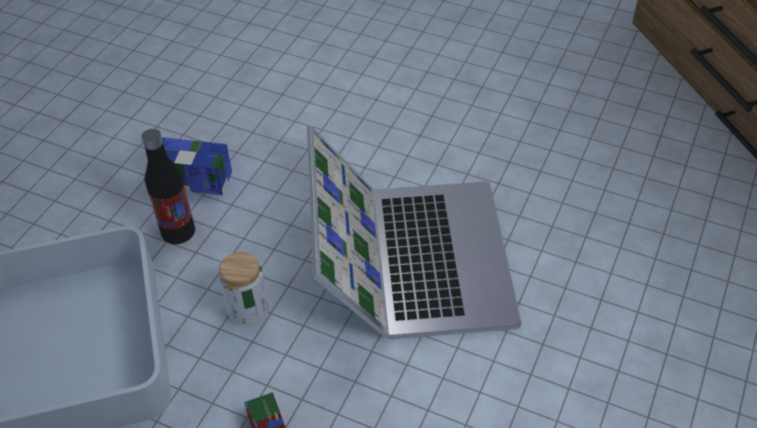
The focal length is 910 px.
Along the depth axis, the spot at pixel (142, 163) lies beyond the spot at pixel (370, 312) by 0.31 meters.
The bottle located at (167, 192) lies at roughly 1.48 meters from the camera.
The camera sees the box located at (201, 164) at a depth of 1.61 meters.
